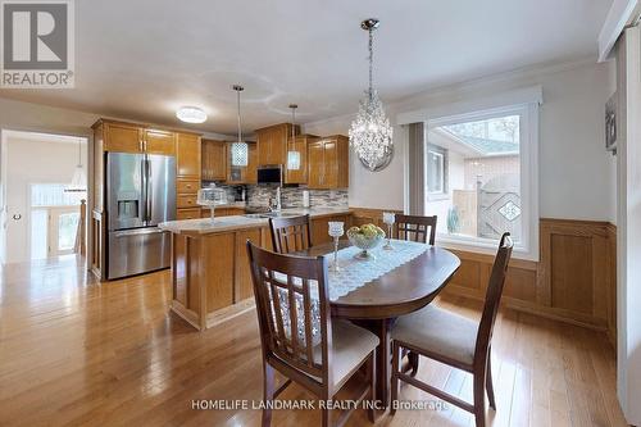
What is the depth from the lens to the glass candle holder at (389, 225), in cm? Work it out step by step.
Opposite edges: (388, 211), (388, 250)
Real span parallel to the image plane ≈ 31.3 cm
Span in the image = 250 - 211 = 39 px
Focal length ≈ 280 px
Distance = focal length * real span / span in the image = 280 * 31.3 / 39 = 224.7 cm
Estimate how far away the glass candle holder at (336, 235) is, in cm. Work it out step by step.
Opposite edges: (336, 221), (336, 272)
Real span parallel to the image plane ≈ 34.2 cm
Span in the image = 272 - 221 = 51 px
Distance = focal length * real span / span in the image = 280 * 34.2 / 51 = 187.8 cm
